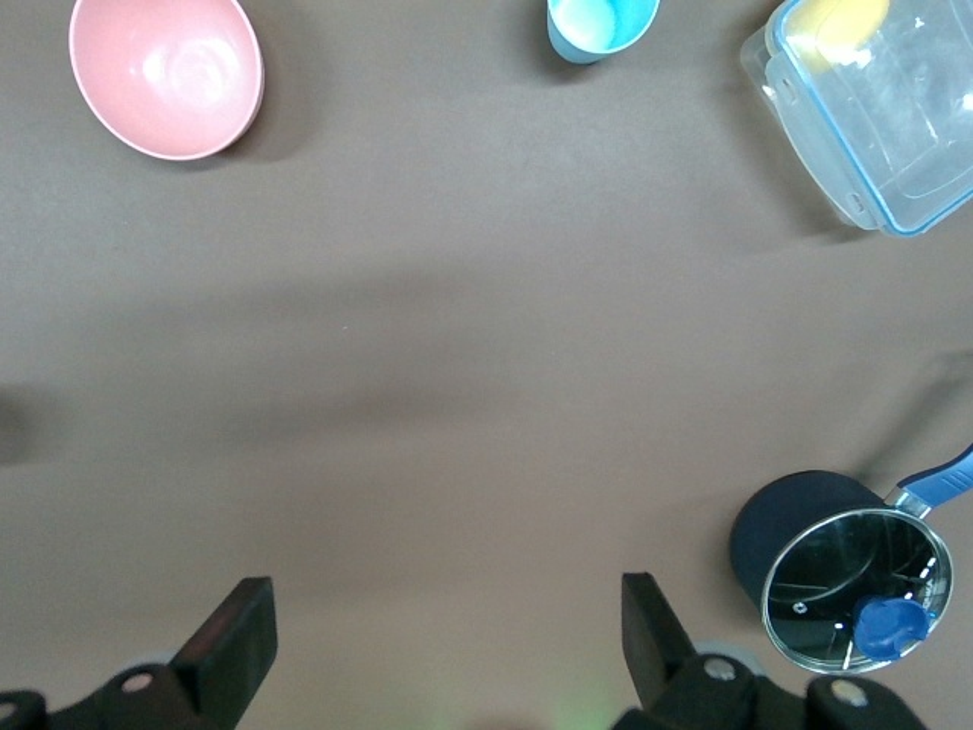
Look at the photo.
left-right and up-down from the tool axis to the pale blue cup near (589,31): right 3.6 inches, up 11.4 inches
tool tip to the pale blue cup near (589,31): 17.7 inches
